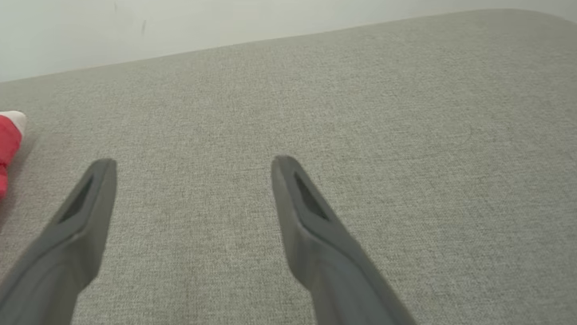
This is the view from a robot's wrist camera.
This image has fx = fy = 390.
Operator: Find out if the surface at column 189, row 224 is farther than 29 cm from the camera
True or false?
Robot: False.
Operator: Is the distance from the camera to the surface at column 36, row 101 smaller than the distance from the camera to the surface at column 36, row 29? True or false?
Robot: True.
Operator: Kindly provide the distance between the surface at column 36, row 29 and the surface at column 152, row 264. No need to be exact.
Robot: ~52 cm
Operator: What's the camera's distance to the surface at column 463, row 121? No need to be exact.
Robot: Close to 28 cm.
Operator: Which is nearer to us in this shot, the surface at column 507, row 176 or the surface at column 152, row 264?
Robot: The surface at column 152, row 264, I think.
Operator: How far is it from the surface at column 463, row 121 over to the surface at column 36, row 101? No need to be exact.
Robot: 37 cm
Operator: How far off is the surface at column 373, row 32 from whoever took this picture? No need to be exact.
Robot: I'd estimate 43 cm.
